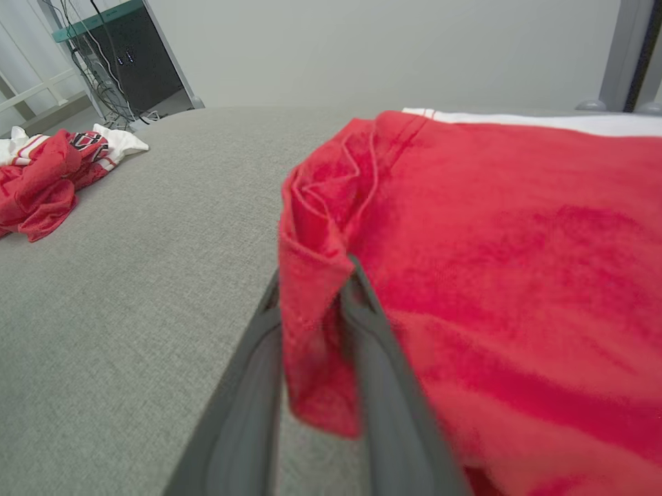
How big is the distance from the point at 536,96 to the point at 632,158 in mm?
476

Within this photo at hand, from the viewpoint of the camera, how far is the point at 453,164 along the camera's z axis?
0.454ft

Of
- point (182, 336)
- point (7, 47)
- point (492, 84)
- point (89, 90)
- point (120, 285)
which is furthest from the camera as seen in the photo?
point (7, 47)

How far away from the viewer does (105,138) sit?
386 millimetres

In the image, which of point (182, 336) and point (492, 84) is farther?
point (492, 84)

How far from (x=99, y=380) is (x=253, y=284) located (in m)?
0.093

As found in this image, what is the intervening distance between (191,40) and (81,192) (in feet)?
2.242

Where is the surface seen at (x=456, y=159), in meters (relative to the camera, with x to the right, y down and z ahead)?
(0.052, -0.037, 0.140)

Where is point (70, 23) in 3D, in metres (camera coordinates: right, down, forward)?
(-1.338, -1.160, 1.619)

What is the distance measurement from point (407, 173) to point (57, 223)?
339 millimetres

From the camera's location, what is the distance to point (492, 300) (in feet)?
0.331

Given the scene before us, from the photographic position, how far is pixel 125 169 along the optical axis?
372mm

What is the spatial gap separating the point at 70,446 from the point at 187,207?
17.3 centimetres

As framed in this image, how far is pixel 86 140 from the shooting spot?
0.359 meters

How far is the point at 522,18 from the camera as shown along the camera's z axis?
44.6 centimetres

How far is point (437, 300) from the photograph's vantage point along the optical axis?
0.343 ft

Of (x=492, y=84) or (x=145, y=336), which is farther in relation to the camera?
(x=492, y=84)

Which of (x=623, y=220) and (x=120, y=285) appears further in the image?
(x=120, y=285)

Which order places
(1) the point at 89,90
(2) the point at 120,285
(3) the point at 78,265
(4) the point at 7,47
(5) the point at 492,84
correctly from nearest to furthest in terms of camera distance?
(2) the point at 120,285 < (3) the point at 78,265 < (5) the point at 492,84 < (1) the point at 89,90 < (4) the point at 7,47

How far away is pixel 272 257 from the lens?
198mm

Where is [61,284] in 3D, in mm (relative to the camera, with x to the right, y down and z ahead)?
(-198, 27, 238)

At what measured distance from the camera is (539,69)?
47.4 centimetres

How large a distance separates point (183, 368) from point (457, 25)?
0.577m
